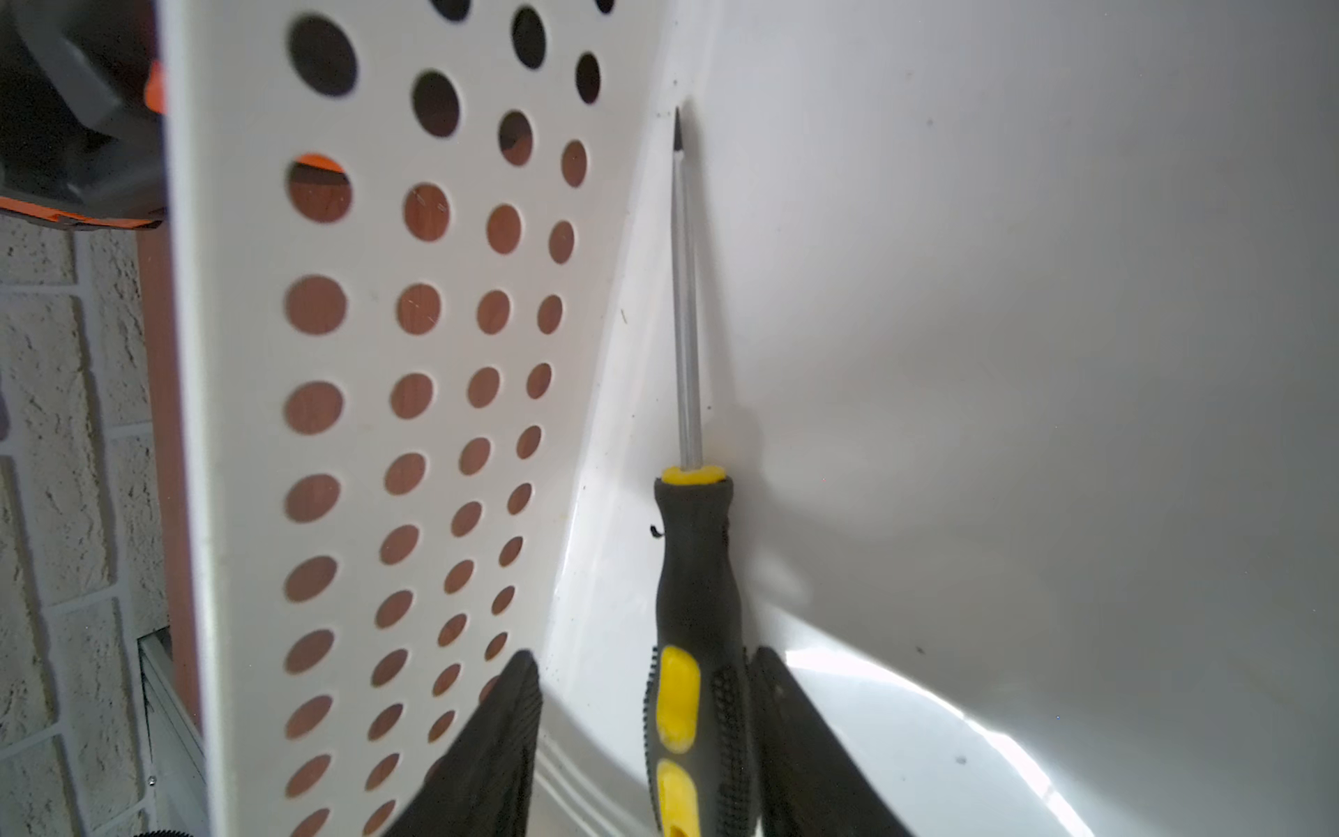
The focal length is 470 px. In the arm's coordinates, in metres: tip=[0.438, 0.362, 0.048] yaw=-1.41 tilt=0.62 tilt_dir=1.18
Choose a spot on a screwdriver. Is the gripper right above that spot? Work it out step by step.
Screwdriver: at (694, 719)
Going straight down, the gripper lands at: (650, 666)
Gap right in the image ~ 0.011 m
Gap up in the image ~ -0.006 m
Image right, in the arm's axes = (cos(yaw), sin(yaw)) = (cos(-1.41), sin(-1.41)) = (0.160, -0.987)
Image up, in the arm's axes = (-sin(yaw), cos(yaw)) = (0.987, 0.160)
Move = gap right * image right + gap up * image up = 0.011 * (0.160, -0.987) + (-0.006) * (0.987, 0.160) = (-0.004, -0.012) m
Goal = tip + move = (0.438, 0.362) + (-0.004, -0.012) = (0.434, 0.350) m
Length of the move = sqrt((-0.004)**2 + (-0.012)**2) = 0.013 m
Lined up (within 0.02 m)? 0.013 < 0.02, so yes
